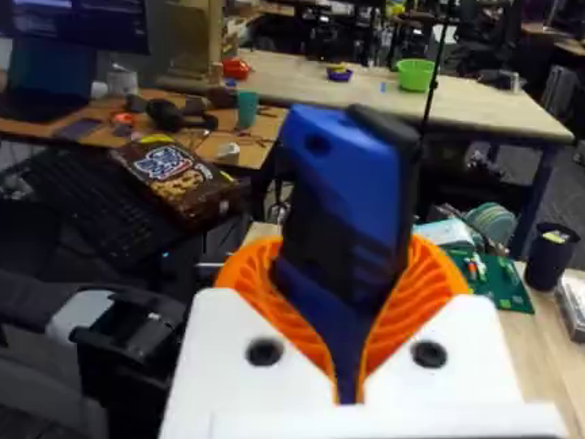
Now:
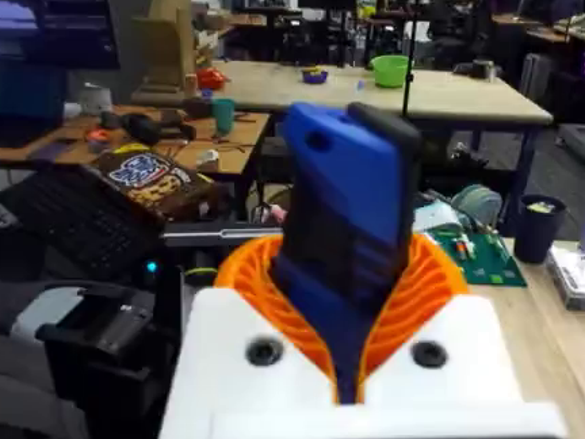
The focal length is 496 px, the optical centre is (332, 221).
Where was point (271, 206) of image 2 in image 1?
[286, 206]
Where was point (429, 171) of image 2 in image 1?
[444, 180]
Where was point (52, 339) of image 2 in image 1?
[83, 342]
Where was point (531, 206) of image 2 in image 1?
[546, 235]
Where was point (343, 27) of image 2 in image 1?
[370, 24]
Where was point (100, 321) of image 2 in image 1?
[128, 327]
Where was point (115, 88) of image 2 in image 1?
[142, 70]
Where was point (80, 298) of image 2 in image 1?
[110, 303]
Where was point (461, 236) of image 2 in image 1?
[473, 256]
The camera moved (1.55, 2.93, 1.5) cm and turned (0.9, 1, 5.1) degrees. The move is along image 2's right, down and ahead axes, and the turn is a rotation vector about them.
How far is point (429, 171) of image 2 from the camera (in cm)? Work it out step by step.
Same point in image 1: (444, 180)
Lens distortion: small
Without the rotation = (444, 180) rotated by (-0.9, -1, -5.1) degrees = (431, 179)
Parallax in y = 179 - 171 = 8 px, too small to triangulate
Depth by eye ~ 235.0 cm
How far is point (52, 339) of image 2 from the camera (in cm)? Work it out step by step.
Same point in image 1: (83, 342)
Lens distortion: small
Without the rotation = (83, 342) rotated by (-0.9, -1, -5.1) degrees = (83, 374)
Parallax in y = 374 - 339 = 35 px
Pixels from centre = 374 - 221 = 153 px
Depth = (focal length * move down - pixels from centre * move ahead) / parallax = (496 * 2.93 - 153 * 1.5) / 35 = (1453.28 - 229.5) / 35 = 1223.78 / 35 = 35.0 cm
